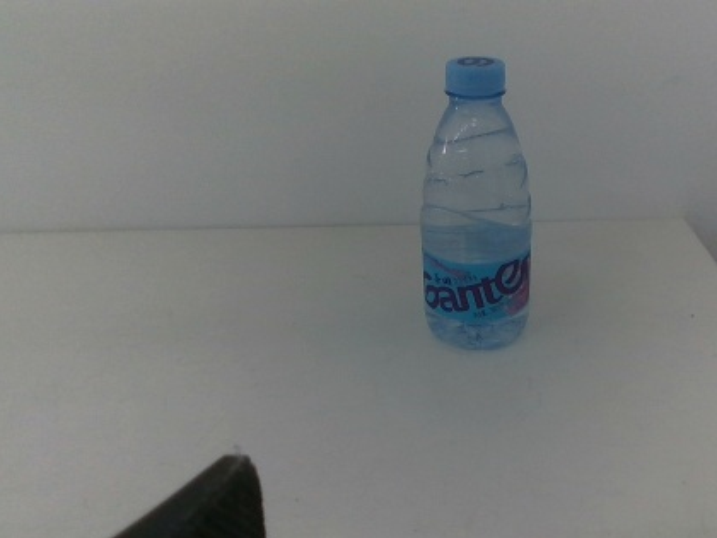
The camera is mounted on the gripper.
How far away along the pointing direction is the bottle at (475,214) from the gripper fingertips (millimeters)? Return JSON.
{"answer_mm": 311}

